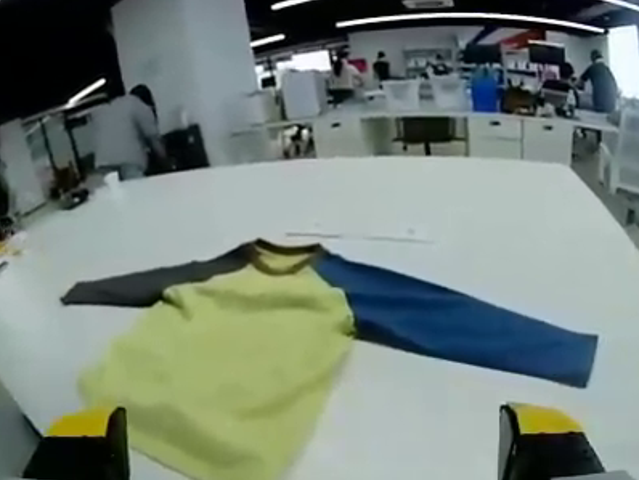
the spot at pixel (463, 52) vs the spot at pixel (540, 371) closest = the spot at pixel (540, 371)
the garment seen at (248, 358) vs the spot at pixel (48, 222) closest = the garment seen at (248, 358)
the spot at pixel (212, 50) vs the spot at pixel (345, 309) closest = the spot at pixel (345, 309)
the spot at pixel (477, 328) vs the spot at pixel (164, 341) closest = the spot at pixel (477, 328)
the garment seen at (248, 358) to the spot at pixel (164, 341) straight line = 14 centimeters
